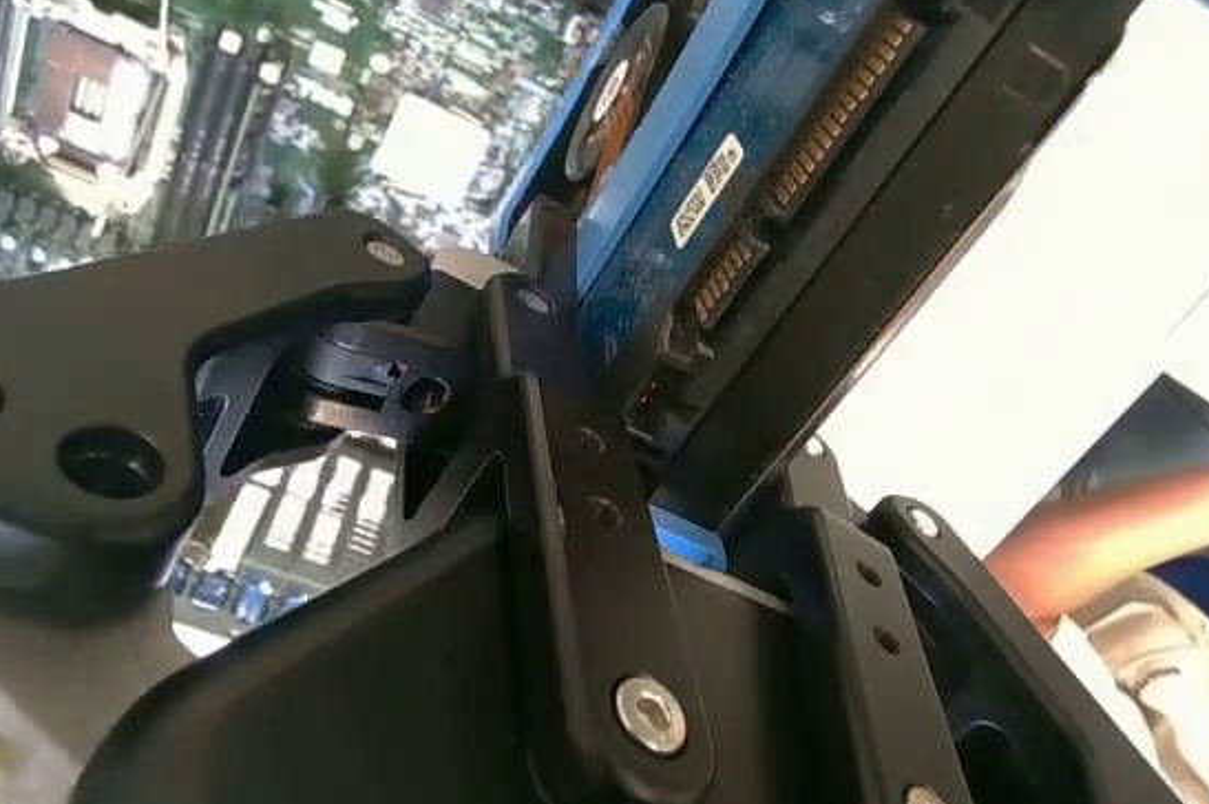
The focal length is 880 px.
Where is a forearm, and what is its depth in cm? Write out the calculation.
Location: (1077, 546)
Endpoints: (1111, 490), (1145, 569)
Apparent span = √((1145 - 1111)² + (569 - 490)²) = 86 px
True span ≈ 8.1 cm
Distance = focal length · true span / apparent span = 880 · 8.1 / 86 = 82.9 cm
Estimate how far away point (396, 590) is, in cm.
7.4
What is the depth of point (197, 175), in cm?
45.0
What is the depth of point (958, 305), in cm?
53.4
